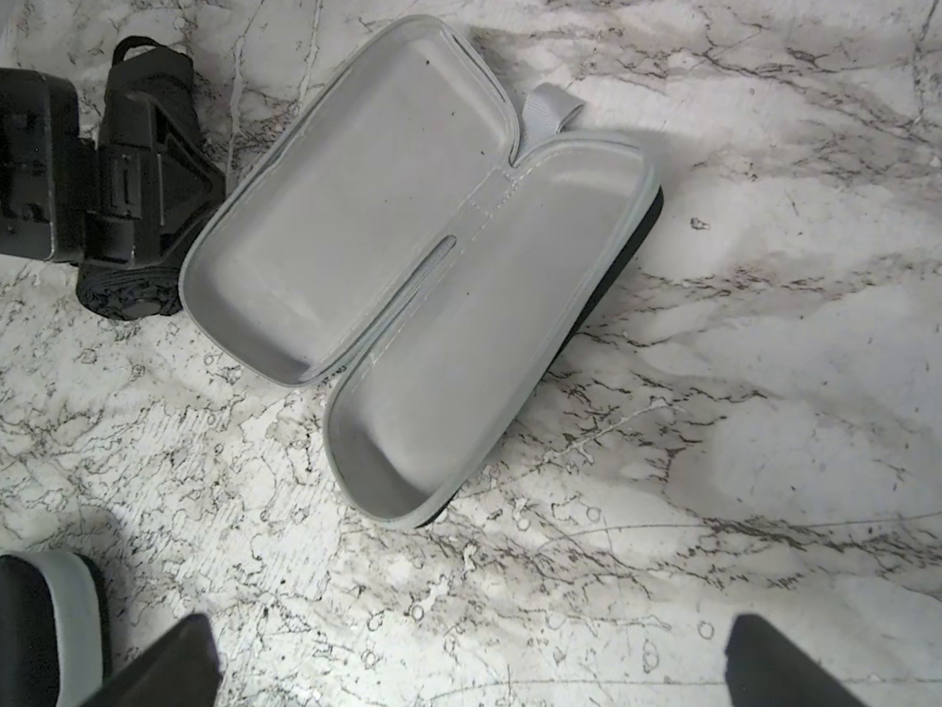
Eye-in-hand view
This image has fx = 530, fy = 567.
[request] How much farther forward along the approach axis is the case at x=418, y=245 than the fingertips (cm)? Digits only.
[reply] 20.3
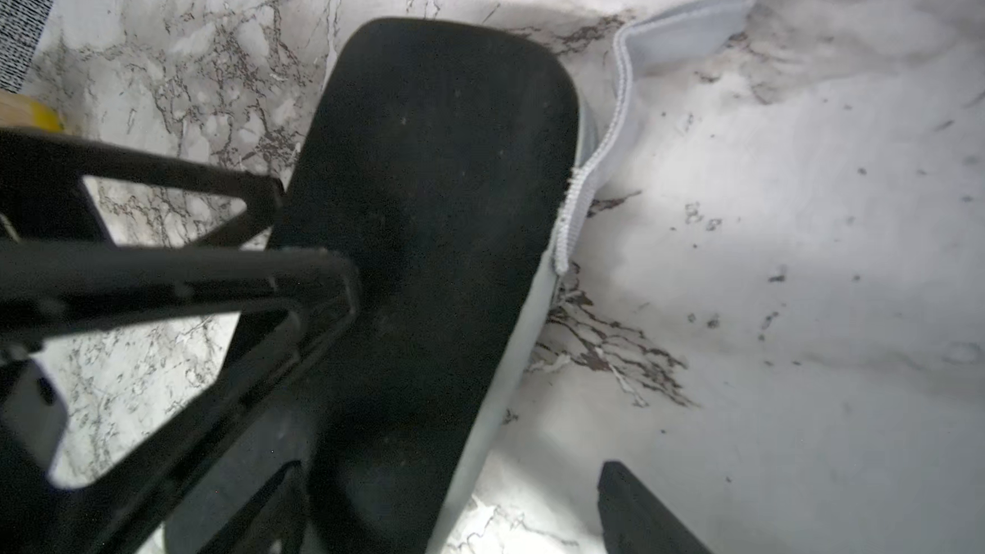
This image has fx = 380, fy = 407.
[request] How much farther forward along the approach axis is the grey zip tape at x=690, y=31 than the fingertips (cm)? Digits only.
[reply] 6.5
